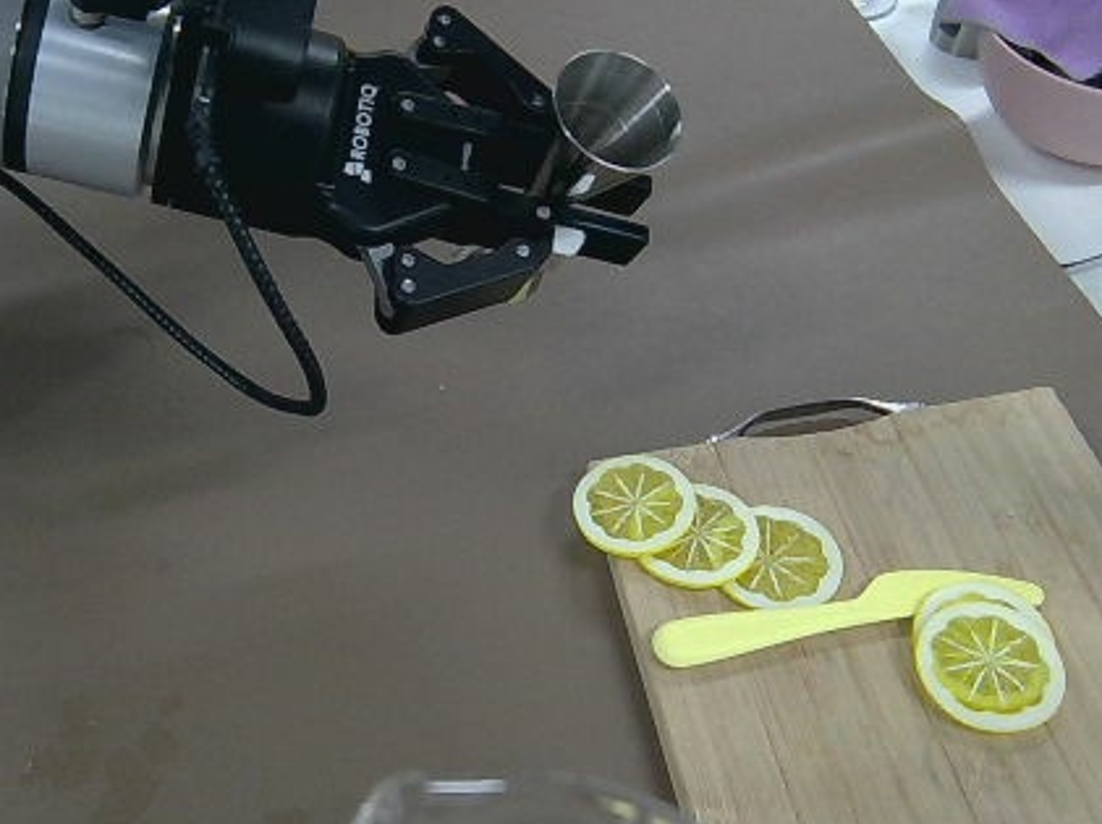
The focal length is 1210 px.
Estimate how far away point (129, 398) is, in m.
0.68
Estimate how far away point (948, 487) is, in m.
0.57
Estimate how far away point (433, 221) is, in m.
0.43
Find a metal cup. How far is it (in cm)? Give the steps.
Location: (616, 108)
Edges: (610, 185), (623, 52)
Apparent size = √((623 - 610)² + (185 - 52)²) = 134 px
Physical size ≈ 4.6 cm
Depth = focal length × physical size / apparent size = 1210 × 4.6 / 134 = 41.5 cm
